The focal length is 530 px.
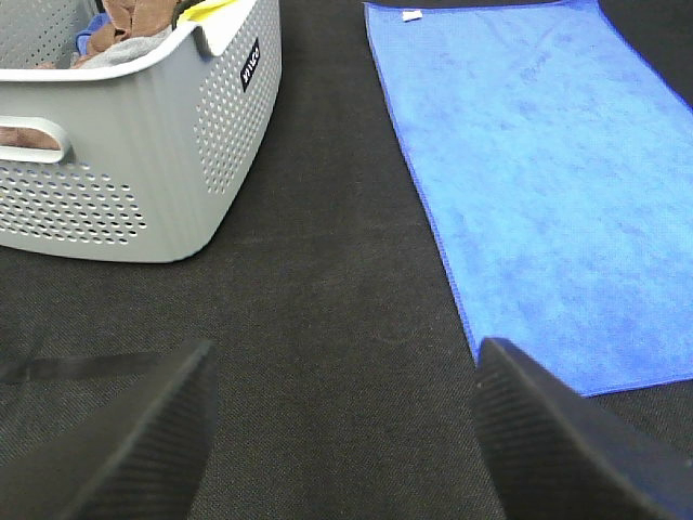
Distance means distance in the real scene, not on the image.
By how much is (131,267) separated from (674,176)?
0.516 m

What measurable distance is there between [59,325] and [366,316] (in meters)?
0.234

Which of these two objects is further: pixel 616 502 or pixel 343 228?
pixel 343 228

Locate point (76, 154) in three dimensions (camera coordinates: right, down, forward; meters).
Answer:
(-0.175, -0.053, 0.351)

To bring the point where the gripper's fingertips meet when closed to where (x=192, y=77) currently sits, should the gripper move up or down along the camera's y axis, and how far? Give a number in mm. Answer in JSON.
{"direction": "up", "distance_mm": 140}

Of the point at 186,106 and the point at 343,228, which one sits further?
the point at 343,228

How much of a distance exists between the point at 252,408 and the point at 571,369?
0.231 meters

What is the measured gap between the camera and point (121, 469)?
0.237 feet

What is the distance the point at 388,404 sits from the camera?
37.3cm

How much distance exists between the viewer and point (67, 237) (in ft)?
1.391

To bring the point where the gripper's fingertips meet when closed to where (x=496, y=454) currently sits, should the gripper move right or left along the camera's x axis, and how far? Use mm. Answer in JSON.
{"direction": "right", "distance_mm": 30}

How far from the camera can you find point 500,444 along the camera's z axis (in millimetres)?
105

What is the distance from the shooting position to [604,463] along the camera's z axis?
72 millimetres

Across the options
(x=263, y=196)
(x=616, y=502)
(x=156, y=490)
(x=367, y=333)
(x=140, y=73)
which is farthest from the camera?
(x=263, y=196)

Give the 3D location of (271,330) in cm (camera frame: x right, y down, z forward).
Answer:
(-5.6, 7.2, 41.0)

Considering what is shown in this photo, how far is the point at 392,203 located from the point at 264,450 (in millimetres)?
248

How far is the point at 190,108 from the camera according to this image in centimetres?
37.1

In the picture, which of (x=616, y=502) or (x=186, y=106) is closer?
(x=616, y=502)

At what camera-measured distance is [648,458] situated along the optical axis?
0.073 metres

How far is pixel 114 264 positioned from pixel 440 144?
333 millimetres

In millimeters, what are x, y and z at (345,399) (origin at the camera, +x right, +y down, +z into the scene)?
(1, 114, 375)

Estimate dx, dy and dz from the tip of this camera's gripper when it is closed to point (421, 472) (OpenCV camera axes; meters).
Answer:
(0.049, 0.120, 0.224)

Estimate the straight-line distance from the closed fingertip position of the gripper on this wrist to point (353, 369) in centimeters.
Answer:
27.7

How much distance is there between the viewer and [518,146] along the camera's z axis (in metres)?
0.557

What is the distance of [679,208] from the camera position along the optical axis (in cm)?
50.4

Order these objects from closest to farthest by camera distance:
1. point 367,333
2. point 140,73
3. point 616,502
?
point 616,502 → point 140,73 → point 367,333

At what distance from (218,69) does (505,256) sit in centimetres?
28.0
